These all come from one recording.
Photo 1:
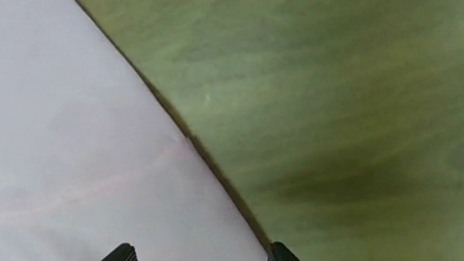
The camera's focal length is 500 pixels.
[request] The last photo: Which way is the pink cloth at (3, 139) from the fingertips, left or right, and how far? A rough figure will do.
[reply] Left: 89 mm.
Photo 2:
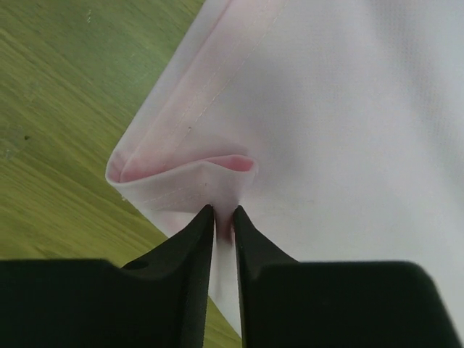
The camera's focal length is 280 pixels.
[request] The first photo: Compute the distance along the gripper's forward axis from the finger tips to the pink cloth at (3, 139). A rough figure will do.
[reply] Approximately 77 mm.
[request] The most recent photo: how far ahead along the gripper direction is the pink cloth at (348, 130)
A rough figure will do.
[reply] Approximately 25 mm.
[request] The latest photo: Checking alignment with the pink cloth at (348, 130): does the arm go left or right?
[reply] Right.
